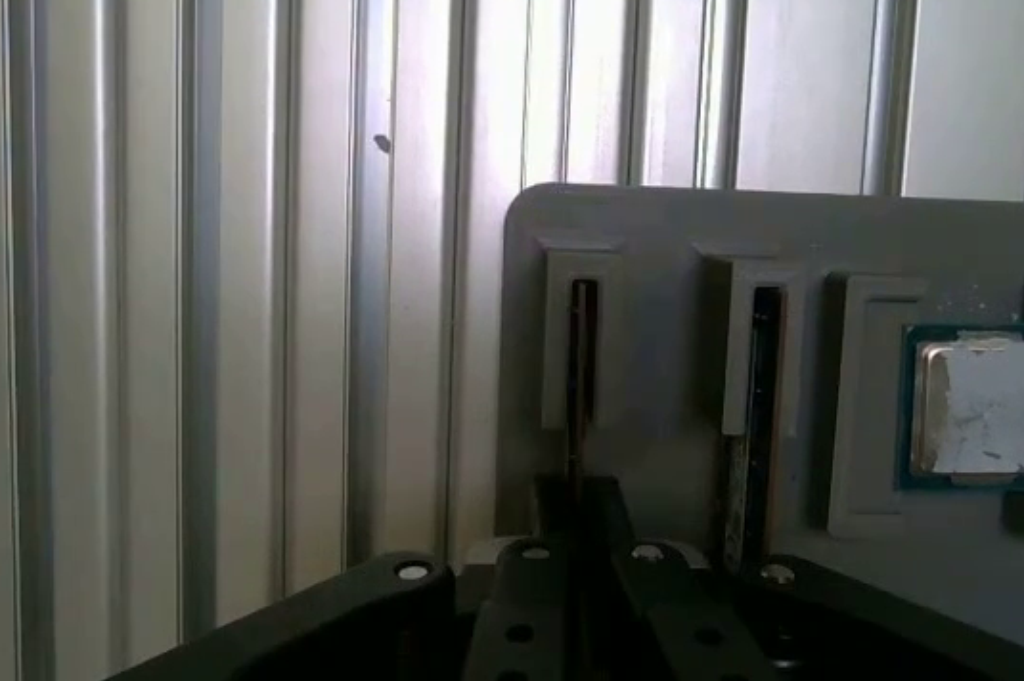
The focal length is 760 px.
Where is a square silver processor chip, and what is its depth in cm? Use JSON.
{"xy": [988, 389], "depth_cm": 15.9}
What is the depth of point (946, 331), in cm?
16.1
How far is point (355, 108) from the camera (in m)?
0.174
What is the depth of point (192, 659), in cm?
8.6
